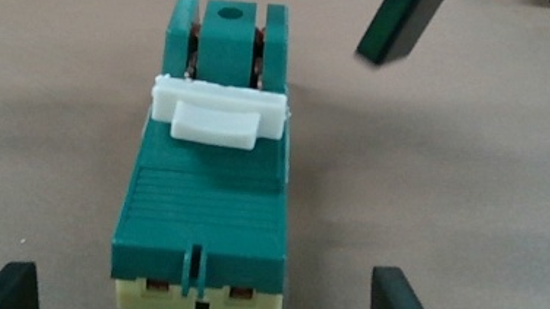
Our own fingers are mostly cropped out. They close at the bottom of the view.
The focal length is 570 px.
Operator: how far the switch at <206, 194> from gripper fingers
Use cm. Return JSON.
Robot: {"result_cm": 3.7}
